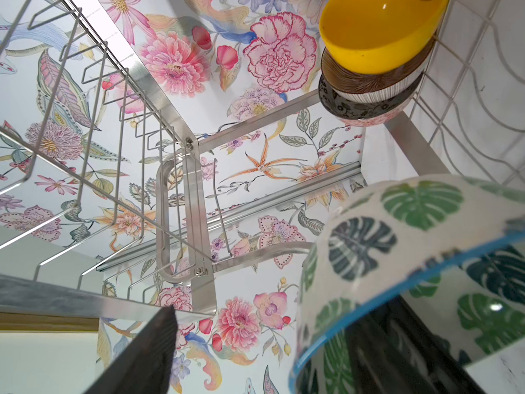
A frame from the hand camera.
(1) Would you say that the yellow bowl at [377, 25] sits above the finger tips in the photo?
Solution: yes
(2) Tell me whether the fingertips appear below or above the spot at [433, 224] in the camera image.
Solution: below
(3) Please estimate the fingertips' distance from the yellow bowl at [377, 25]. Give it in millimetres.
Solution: 295 mm
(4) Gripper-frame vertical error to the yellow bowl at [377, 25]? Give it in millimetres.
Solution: 102 mm up
